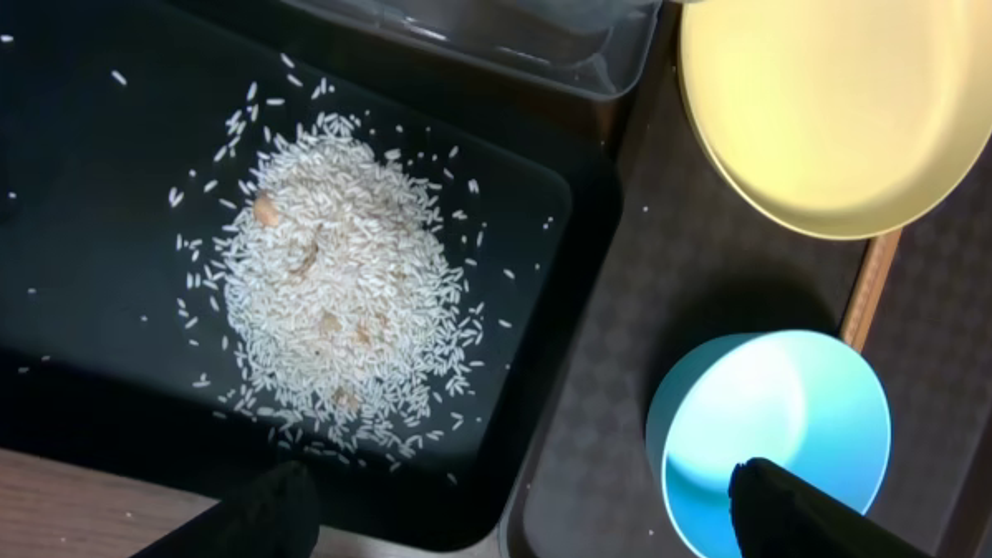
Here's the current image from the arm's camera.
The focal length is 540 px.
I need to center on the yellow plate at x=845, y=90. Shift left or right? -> right
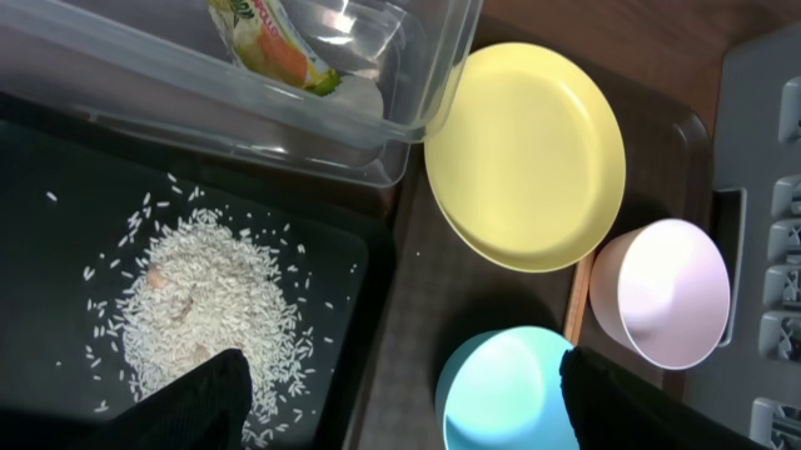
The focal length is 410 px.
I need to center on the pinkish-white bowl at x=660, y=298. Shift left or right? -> right
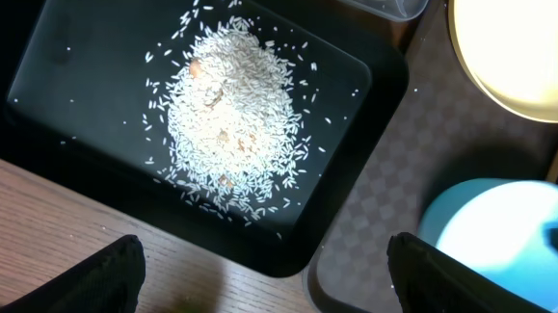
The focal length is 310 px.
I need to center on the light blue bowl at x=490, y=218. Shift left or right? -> right
